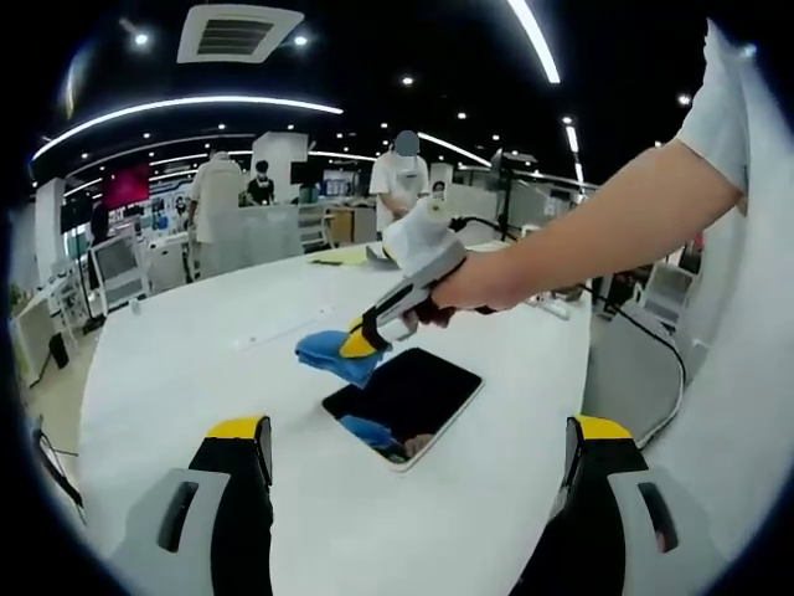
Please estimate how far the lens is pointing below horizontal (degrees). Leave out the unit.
23

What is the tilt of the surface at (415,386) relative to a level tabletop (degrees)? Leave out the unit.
1

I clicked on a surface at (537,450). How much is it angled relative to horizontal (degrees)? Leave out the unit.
0

